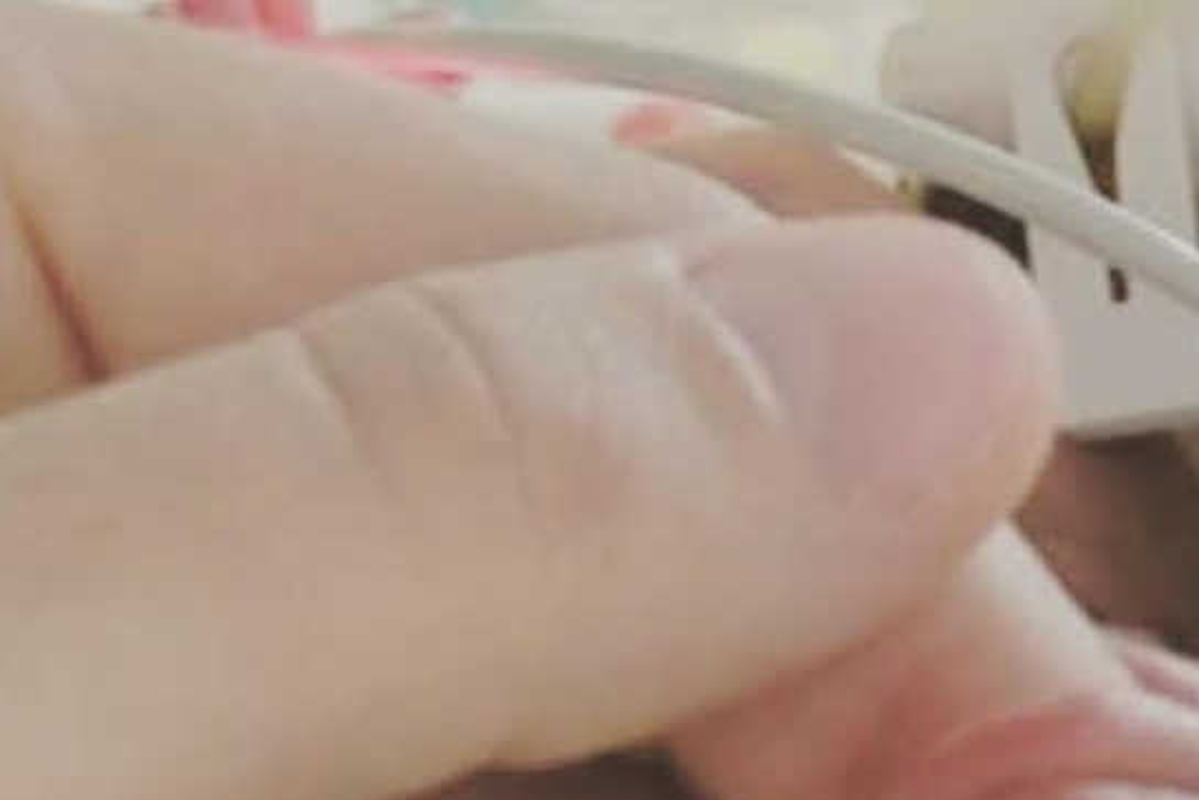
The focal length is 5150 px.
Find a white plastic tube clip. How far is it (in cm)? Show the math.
Location: (1109, 303)
Opposite edges: (1074, 38), (1145, 430)
Size in pixels = √((1145 − 1074)² + (430 − 38)²) = 398 px
Physical size ≈ 2.1 cm
Depth = focal length × physical size / size in pixels = 5150 × 2.1 / 398 = 27.2 cm
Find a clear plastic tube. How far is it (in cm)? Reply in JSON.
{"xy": [1131, 250], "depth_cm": 24.8}
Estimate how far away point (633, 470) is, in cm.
15.2
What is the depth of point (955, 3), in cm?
28.7
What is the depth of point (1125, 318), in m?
0.27
